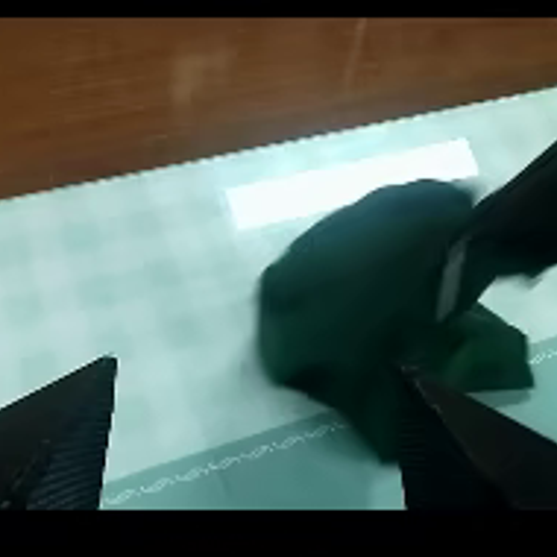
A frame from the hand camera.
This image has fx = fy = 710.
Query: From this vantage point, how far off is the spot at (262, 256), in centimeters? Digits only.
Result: 81.5
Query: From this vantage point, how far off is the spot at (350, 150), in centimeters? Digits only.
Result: 92.0
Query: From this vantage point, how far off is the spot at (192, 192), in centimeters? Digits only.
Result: 85.1
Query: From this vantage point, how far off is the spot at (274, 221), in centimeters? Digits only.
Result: 84.5
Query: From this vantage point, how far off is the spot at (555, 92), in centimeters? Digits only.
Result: 103.4
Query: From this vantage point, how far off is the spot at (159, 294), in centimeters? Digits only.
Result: 77.2
